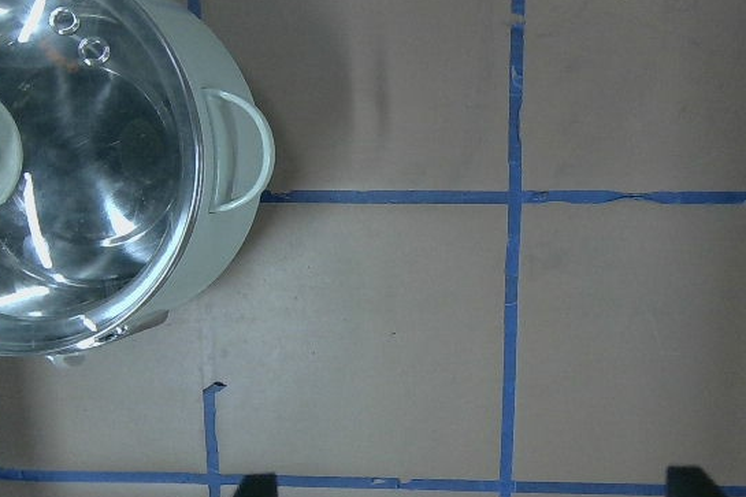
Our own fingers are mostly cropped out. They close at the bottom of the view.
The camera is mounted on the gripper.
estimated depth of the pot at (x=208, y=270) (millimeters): 438
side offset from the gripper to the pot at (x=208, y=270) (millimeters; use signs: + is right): -158
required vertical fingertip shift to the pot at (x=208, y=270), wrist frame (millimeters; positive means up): 16
